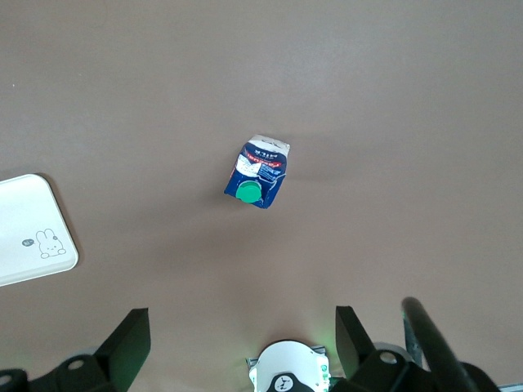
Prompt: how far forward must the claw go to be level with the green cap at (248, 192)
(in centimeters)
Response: 28.9 cm.

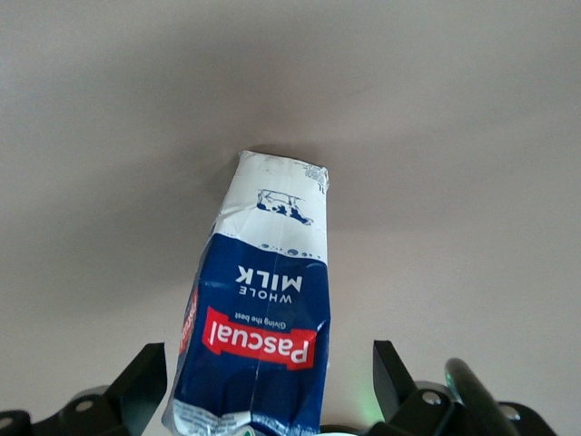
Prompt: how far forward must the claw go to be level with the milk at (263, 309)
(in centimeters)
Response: 1.3 cm.

